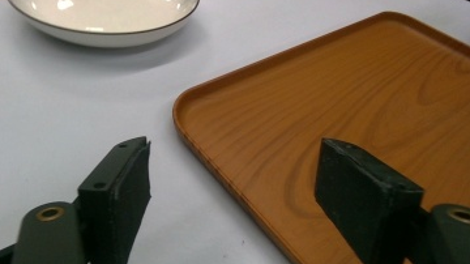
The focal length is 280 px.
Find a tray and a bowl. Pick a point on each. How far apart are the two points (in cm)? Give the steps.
Tray: pixel (375, 86), depth ≈ 28.5 cm
Bowl: pixel (98, 21), depth ≈ 28.7 cm
Difference in the image plane ≈ 28.8 cm
Depth difference = 28.7 − 28.5 = 0.2 cm
Distance = √(difference in the image plane² + depth difference²) = √(28.8² + 0.2²) = 28.8 cm
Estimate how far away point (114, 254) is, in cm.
7.3
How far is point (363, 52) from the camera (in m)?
0.323
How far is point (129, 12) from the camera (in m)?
0.306
